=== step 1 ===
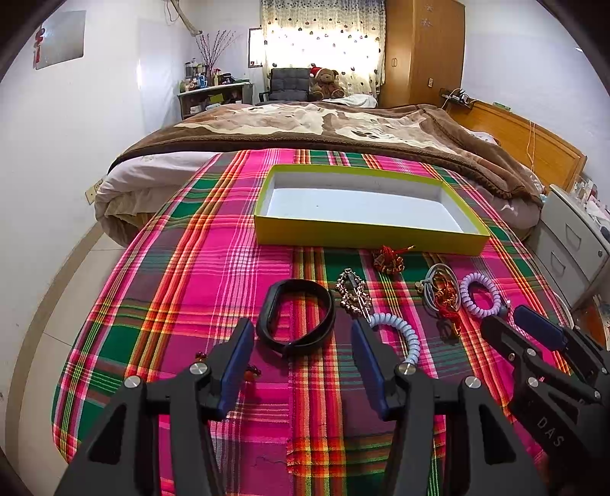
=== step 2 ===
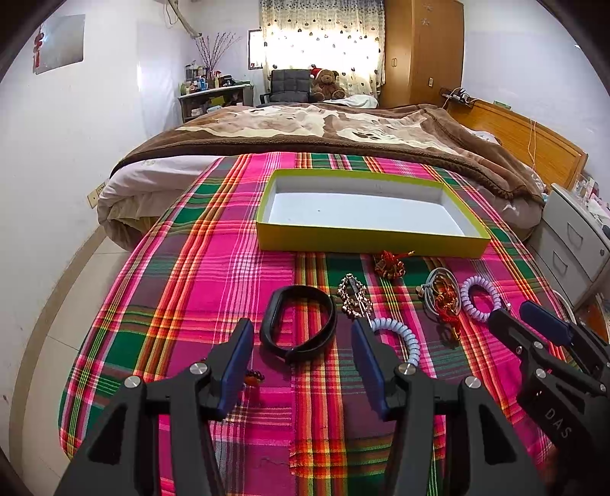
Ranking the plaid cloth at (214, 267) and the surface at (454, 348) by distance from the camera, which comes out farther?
The plaid cloth at (214, 267)

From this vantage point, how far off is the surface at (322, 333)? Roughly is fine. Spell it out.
One hundred sixty millimetres

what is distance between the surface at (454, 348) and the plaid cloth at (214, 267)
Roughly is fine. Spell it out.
Two hundred thirty-six millimetres

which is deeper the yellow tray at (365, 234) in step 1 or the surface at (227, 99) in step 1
The surface at (227, 99) in step 1

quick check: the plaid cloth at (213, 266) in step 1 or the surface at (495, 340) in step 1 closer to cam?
The surface at (495, 340) in step 1

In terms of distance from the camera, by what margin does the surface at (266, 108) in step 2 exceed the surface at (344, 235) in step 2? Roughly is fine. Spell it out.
One thousand two hundred thirty-nine millimetres

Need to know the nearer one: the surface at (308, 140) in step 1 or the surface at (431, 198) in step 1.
The surface at (431, 198) in step 1

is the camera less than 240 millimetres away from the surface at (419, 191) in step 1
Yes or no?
No

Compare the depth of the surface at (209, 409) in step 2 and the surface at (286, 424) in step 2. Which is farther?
The surface at (286, 424) in step 2

